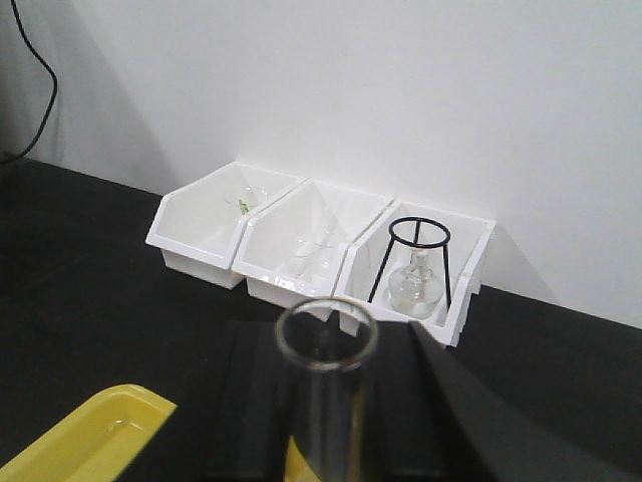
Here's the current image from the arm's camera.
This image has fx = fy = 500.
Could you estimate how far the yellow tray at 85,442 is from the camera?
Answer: Looks like 19.9 inches.
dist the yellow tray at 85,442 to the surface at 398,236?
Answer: Just about 17.5 inches.
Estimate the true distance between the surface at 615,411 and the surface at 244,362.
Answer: approx 24.5 inches
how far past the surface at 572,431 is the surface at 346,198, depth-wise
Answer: The surface at 346,198 sits 11.6 inches further back.
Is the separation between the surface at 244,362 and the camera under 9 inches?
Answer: yes
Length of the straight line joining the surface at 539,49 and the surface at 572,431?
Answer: Looks like 18.0 inches.
